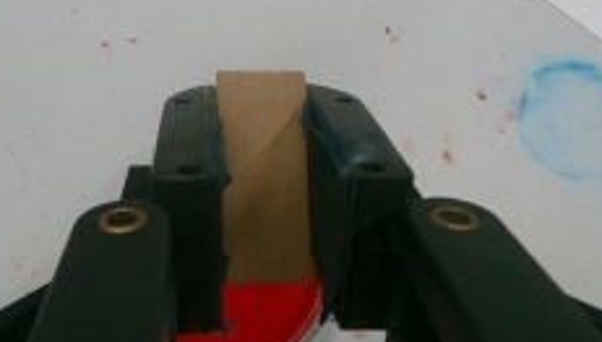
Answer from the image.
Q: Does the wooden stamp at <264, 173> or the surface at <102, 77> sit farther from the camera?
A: surface at <102, 77>
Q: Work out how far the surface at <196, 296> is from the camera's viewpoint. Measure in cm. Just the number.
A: 8.5
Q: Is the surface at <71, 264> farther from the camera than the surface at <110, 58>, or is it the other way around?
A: surface at <110, 58>
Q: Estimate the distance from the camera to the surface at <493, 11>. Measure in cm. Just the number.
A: 24.4
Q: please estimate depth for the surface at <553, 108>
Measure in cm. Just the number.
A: 23.1
